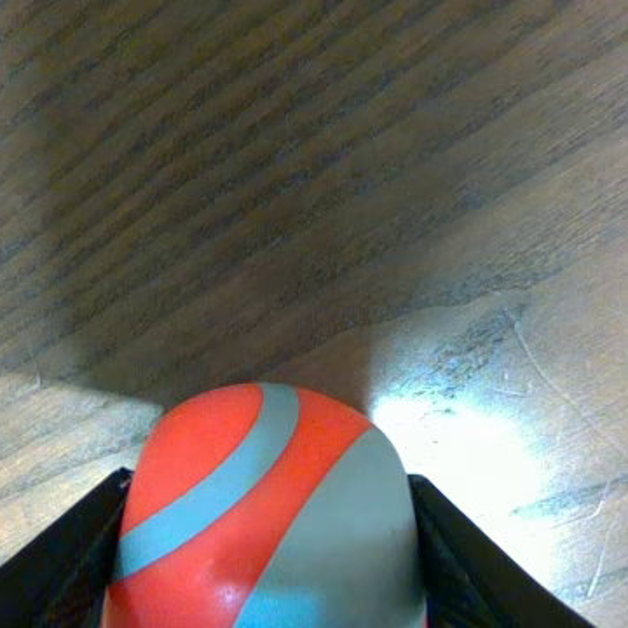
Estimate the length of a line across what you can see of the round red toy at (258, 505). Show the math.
Physical size: about 4.2 cm
Edge pixels: (126, 505), (412, 505)
Size in the image = 412 - 126 = 286 px
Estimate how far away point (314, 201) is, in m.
0.10
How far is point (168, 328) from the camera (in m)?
0.11
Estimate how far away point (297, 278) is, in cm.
10.7
